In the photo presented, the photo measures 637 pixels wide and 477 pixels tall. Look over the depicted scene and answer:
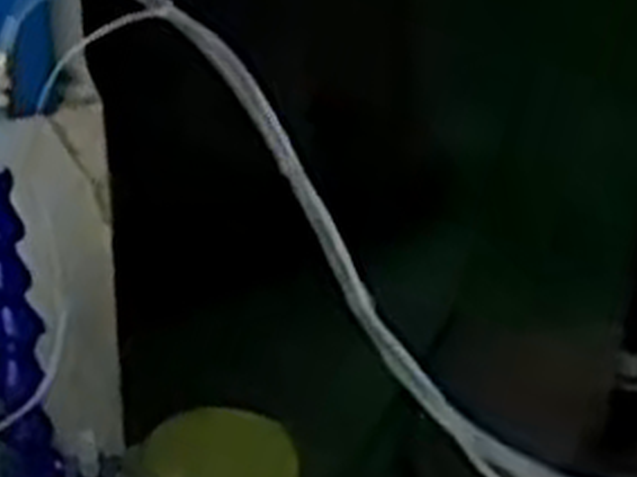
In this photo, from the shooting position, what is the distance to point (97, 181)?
925 mm

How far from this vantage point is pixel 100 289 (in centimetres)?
96.5

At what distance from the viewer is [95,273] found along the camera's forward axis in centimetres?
95.7

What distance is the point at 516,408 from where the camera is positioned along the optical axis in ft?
5.885

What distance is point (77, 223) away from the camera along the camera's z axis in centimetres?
93.0

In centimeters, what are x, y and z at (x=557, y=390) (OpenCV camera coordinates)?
(26.2, 16.7, 177.3)

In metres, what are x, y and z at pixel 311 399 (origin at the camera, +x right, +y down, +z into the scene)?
(-0.008, 0.169, 1.666)

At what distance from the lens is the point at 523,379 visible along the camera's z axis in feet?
5.796

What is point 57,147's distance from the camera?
89.3cm

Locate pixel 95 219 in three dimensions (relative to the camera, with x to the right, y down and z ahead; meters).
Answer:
(-0.134, -0.011, 0.936)

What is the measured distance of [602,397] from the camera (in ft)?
5.795

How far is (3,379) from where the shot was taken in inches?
25.16

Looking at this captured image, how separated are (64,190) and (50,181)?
1.2 cm
